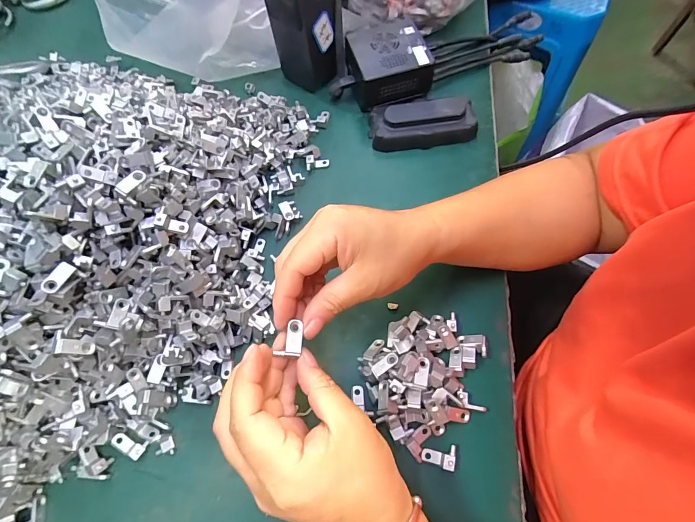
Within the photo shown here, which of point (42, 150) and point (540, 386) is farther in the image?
point (540, 386)

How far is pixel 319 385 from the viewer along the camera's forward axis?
216mm

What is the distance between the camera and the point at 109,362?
10.84 inches

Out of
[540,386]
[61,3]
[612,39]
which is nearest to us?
[540,386]

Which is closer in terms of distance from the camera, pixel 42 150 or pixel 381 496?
pixel 381 496

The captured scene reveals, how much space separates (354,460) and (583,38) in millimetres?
974

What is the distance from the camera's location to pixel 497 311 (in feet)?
1.023

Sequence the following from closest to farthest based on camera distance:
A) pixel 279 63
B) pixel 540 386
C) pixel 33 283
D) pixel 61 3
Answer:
pixel 33 283
pixel 540 386
pixel 279 63
pixel 61 3

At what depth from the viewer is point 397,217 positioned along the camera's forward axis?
24.0cm

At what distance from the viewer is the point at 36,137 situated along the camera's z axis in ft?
0.919

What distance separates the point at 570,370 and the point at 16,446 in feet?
1.321

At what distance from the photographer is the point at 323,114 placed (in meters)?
0.402

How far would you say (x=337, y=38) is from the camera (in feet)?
1.277

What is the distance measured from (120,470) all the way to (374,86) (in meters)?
0.402

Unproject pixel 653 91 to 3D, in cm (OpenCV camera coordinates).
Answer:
(99.0, -54.8, 117.3)

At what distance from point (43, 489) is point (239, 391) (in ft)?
0.712

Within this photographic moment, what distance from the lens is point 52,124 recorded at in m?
0.295

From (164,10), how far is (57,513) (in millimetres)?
476

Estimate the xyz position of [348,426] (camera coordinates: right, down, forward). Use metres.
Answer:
(0.001, 0.091, 0.199)

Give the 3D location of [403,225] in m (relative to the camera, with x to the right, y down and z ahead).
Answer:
(0.037, -0.023, 0.236)

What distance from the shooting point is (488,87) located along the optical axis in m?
0.404

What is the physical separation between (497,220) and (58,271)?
31.4 centimetres

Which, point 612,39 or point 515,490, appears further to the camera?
point 612,39
